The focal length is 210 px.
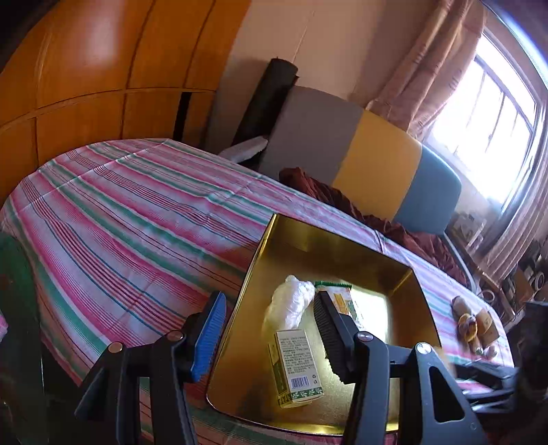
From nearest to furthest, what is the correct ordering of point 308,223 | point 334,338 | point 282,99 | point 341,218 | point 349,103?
point 334,338 → point 308,223 → point 341,218 → point 349,103 → point 282,99

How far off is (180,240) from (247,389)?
20.5 cm

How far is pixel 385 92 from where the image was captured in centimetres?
81.2

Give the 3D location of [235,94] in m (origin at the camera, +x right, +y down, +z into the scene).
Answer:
(-0.208, -0.895, 1.073)

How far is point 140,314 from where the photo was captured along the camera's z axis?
172mm

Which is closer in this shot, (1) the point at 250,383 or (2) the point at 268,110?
(1) the point at 250,383

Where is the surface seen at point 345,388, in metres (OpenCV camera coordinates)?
(0.083, 0.162, 0.174)

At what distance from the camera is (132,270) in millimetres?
207

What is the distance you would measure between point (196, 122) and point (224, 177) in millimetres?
833

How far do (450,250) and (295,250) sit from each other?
1.05m

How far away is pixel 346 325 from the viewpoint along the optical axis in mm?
85

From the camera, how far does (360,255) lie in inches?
12.69

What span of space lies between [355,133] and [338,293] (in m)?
0.88

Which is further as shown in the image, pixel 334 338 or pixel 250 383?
pixel 250 383

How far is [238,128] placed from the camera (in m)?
1.03

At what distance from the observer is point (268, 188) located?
48.3 cm

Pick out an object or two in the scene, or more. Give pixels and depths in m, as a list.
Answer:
- green-and-white carton (297,366): 0.149 m
- grey-yellow-blue chair (370,161): 0.874 m
- white plastic wad (289,305): 0.198 m
- yellow-green packet (343,298): 0.252 m
- gold tin tray (404,274): 0.316 m

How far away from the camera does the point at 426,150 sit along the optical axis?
2.641 feet
